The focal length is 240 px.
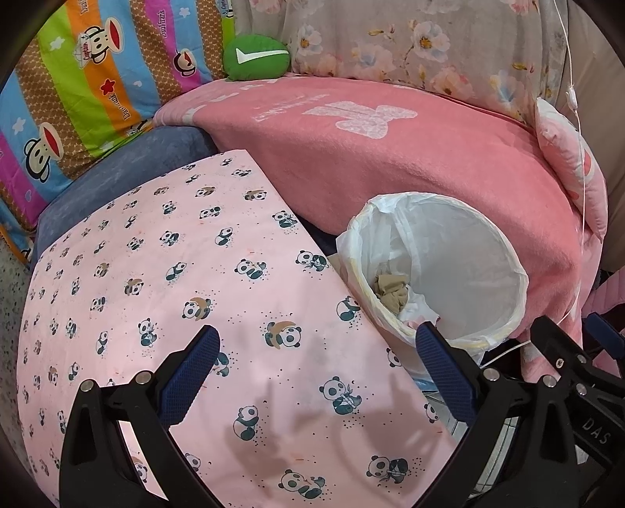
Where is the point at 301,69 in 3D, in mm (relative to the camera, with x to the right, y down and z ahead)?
(-83, -943, 947)

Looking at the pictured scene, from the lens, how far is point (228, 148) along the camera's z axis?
0.61 meters

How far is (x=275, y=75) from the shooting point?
0.94 meters

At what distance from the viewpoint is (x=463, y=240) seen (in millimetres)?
338

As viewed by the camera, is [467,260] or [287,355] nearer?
[287,355]

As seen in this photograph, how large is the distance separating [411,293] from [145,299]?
45.1 centimetres

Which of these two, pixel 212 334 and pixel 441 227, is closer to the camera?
pixel 212 334

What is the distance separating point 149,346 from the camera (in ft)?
0.65

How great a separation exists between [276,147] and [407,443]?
0.55m

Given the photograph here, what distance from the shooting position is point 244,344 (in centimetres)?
20.8

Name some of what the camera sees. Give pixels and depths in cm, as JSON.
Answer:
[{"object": "panda-print cloth", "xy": [176, 266], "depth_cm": 26.7}]

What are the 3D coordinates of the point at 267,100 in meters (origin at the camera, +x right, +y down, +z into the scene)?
(-0.151, -0.465, 0.599)

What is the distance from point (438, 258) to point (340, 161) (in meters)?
0.25

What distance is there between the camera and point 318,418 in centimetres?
16.4

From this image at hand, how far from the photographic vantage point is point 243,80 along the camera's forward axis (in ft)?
3.04

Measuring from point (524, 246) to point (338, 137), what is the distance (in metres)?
0.38

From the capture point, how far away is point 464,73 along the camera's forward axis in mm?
563

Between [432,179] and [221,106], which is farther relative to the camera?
[221,106]
